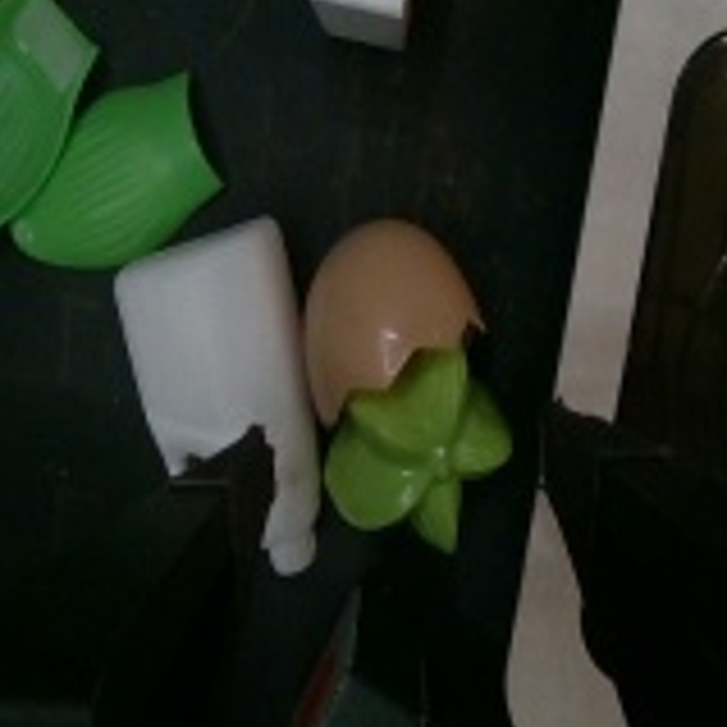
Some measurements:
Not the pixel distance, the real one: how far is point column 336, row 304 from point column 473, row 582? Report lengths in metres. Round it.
It's about 0.08 metres.
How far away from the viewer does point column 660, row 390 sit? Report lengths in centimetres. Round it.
Point column 660, row 390 sits about 16 centimetres away.
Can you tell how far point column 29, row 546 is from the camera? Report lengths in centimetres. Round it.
The depth is 20 centimetres.
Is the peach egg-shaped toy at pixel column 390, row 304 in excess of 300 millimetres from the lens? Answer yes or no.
No.
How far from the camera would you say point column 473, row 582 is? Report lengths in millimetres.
The camera is 199 millimetres from point column 473, row 582.
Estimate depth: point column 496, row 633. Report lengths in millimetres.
Somewhere near 201 millimetres.
